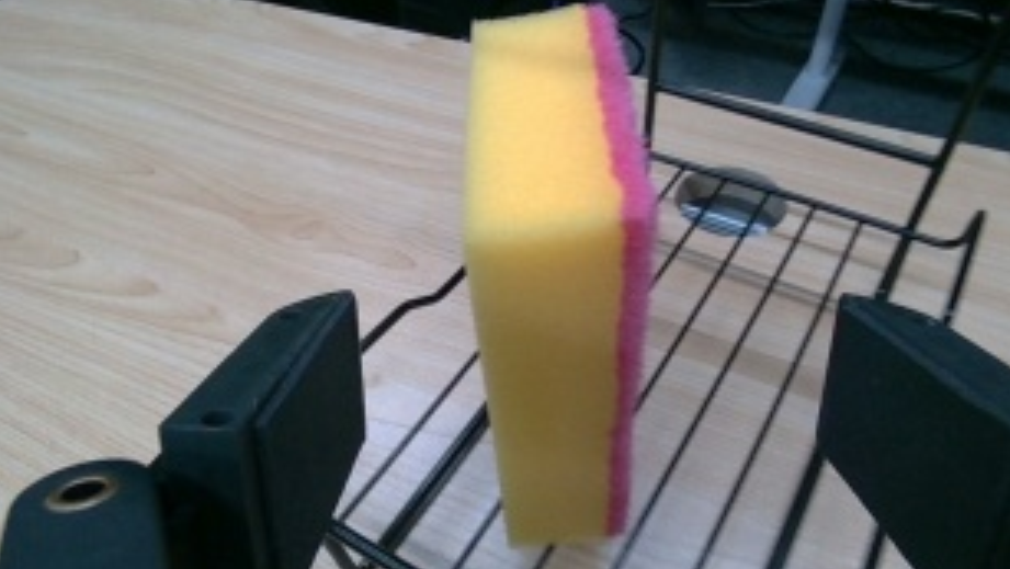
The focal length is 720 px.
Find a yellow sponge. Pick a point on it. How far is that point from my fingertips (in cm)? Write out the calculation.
Where the fingertips would meet: pixel (591, 357), depth ≈ 11.2 cm
Yellow sponge: pixel (551, 268), depth ≈ 11.0 cm
Forward = object depth − fingertip depth = 11.0 − 11.2 = -0.2 cm
Right of the fingertips ≈ -0.6 cm
Down from the fingertips ≈ -1.4 cm
Total distance = √(forward² + right² + down²) = √((-0.2)² + (-0.6)² + (-1.4)²) = 1.5 cm
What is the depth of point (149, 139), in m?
0.39
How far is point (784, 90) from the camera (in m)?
1.46
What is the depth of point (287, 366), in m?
0.08
